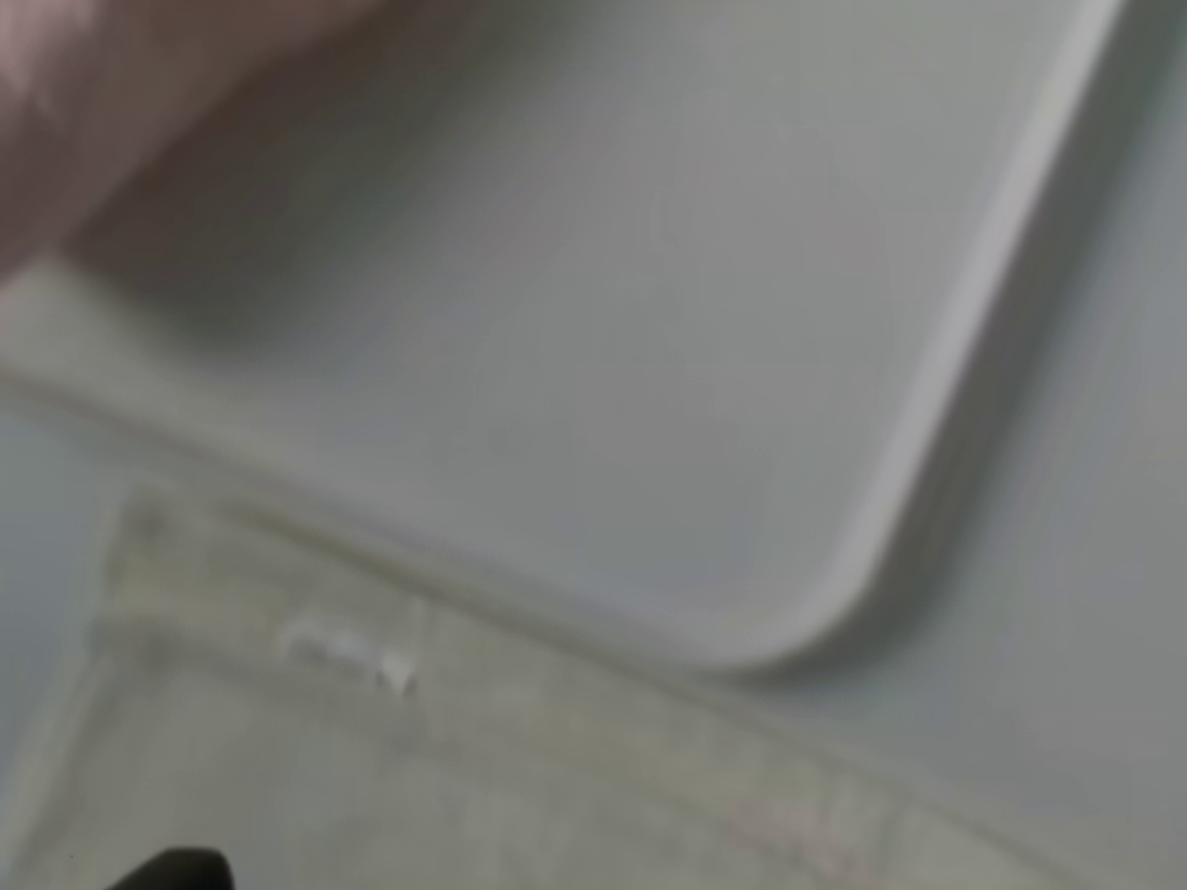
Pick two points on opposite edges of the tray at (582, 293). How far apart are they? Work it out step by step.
Real size ≈ 15.5 cm
Opposite edges: (290, 69), (974, 361)
Size in the image = √((974 − 290)² + (361 − 69)²) = 744 px
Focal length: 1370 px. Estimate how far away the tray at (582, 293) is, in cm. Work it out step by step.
Depth = focal length × real size / size in the image = 1370 × 15.5 / 744 = 28.5 cm
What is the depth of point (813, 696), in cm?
27.6
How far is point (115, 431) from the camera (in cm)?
29.0
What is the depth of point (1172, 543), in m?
0.273
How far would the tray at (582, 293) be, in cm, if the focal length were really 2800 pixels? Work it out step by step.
Depth = focal length × real size / size in the image = 2800 × 15.5 / 744 = 58.3 cm
